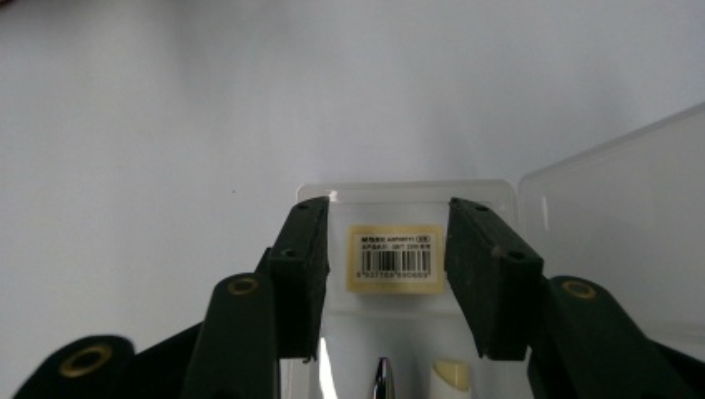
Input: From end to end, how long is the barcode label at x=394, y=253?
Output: 1.2 inches.
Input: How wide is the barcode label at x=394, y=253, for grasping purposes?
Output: 0.8 inches.
